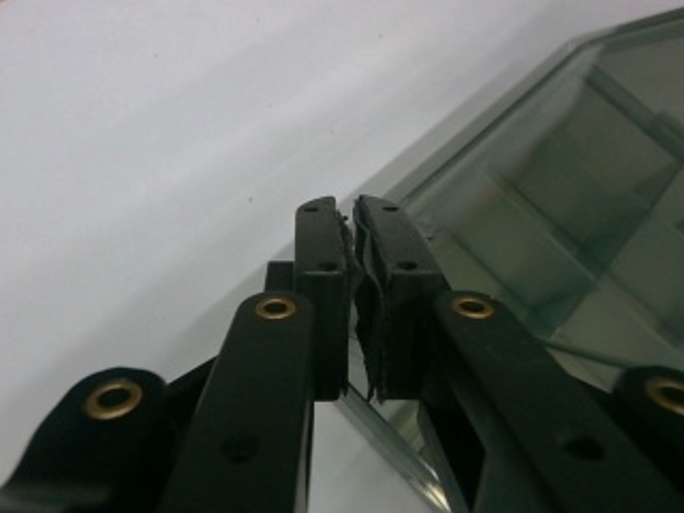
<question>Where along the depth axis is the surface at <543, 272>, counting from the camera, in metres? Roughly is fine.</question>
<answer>0.23 m.</answer>
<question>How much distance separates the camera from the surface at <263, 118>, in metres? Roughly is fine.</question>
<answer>0.23 m.</answer>
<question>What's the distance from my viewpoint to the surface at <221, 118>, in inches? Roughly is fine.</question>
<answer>9 in.</answer>
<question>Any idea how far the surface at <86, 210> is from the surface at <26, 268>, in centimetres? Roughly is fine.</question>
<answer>3 cm.</answer>
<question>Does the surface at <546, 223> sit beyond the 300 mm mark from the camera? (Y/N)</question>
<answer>N.</answer>
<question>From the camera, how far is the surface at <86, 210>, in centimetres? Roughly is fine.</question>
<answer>19 cm.</answer>
